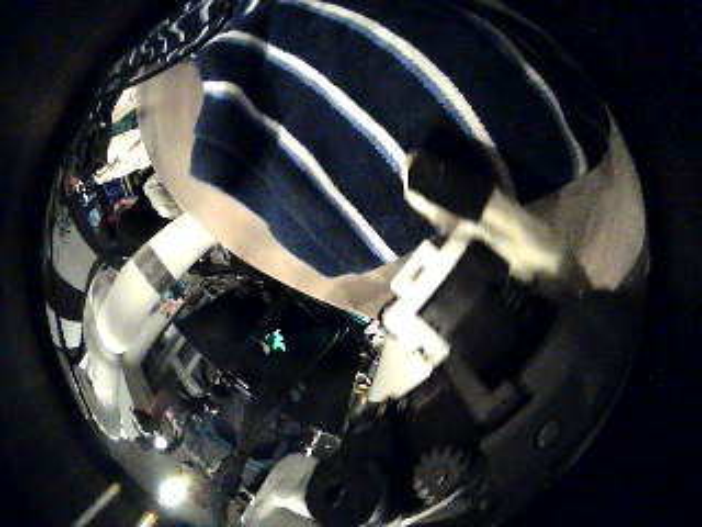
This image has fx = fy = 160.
- Please tell me the depth of the spot at pixel column 365, row 271 as seen from the camera.
- ~10.1 cm
- What's the 3D distance the spot at pixel column 334, row 321 to the spot at pixel column 356, row 200?
- ~26.8 cm
- How far is the spot at pixel column 356, row 200 from me, looking through this camera?
- ~7.2 cm
- What is the distance between the camera and the spot at pixel column 334, row 321?
- ~29.8 cm
- Depth estimate for the spot at pixel column 360, row 203, please.
- ~7.2 cm
- How far from the camera would you say the spot at pixel column 404, row 117 is?
- ~4.2 cm
